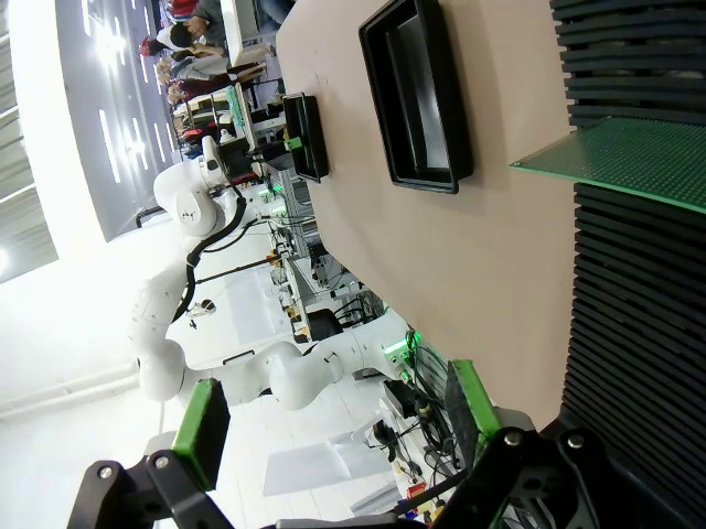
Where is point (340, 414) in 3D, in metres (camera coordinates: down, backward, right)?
(1.303, -3.525, -0.127)

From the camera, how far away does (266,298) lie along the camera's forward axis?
2.720 m

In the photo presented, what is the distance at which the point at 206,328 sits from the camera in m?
3.175

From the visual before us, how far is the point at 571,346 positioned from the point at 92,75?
5.424 m

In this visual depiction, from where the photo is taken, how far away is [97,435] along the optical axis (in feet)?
11.099

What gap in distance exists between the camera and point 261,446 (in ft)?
10.598

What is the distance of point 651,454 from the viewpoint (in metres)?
0.189

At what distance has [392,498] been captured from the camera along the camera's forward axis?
8.218 ft

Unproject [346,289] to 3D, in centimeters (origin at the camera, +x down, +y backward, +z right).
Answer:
(12.5, -314.8, -5.7)

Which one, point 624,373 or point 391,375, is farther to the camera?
point 391,375

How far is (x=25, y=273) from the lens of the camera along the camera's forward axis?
129.04 inches

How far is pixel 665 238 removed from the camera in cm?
15.9

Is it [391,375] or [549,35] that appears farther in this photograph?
[391,375]

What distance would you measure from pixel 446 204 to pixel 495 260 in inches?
3.51

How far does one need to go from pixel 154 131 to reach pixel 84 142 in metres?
4.005

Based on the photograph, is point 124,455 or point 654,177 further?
point 124,455

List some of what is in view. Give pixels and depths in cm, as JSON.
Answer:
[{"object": "rack", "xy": [634, 309], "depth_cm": 19.1}, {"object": "BCB", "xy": [629, 154], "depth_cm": 12.4}]

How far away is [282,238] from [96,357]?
113.05 inches
